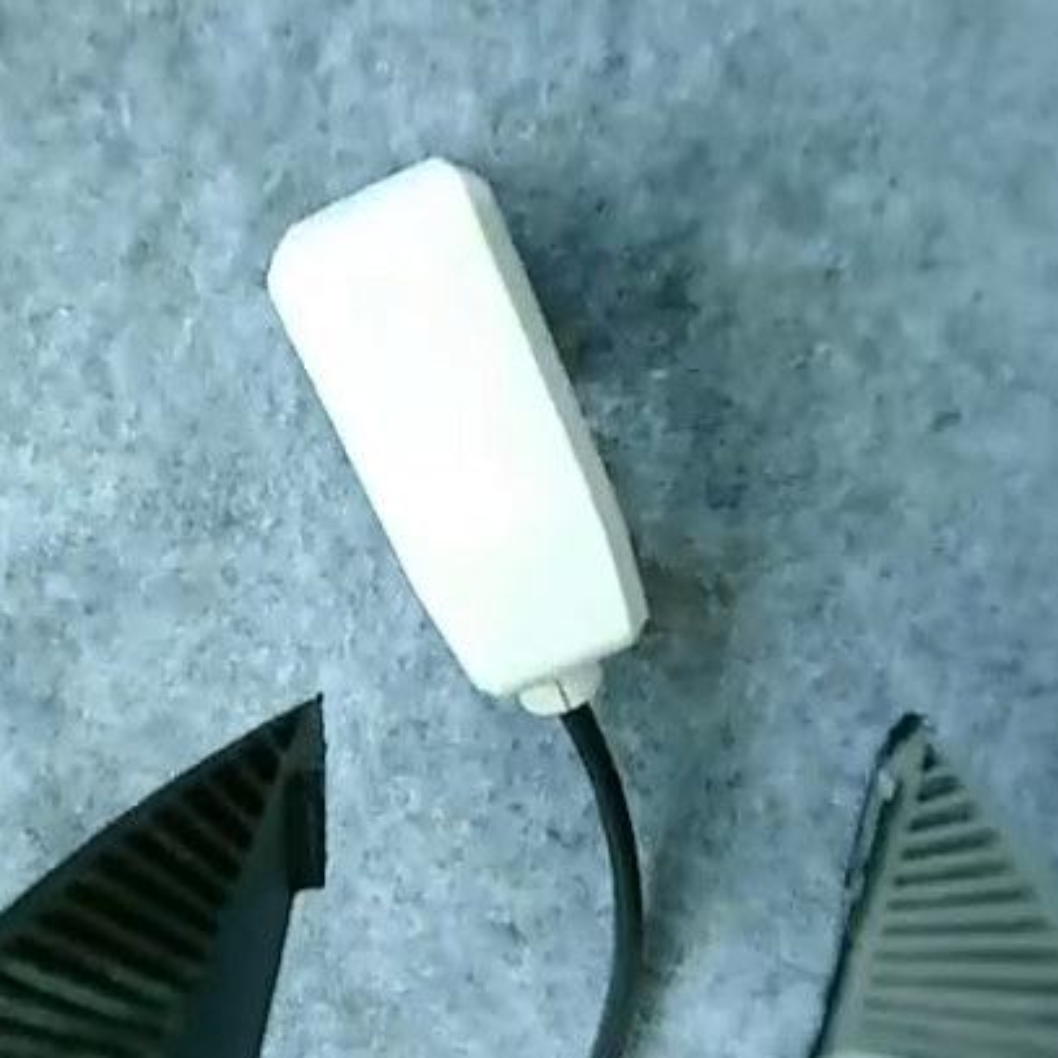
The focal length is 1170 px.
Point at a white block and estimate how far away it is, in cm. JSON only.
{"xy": [456, 422], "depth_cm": 10.7}
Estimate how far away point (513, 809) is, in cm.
15.3
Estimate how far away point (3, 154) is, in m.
0.13
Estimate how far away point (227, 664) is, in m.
0.15
